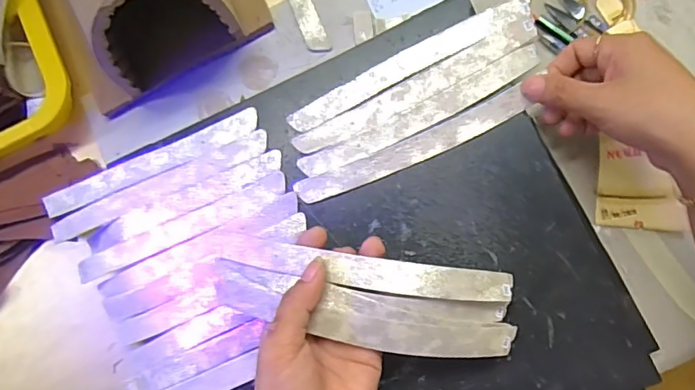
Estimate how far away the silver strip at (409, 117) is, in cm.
35.6
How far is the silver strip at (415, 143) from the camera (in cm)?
35.7
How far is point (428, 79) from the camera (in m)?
0.356
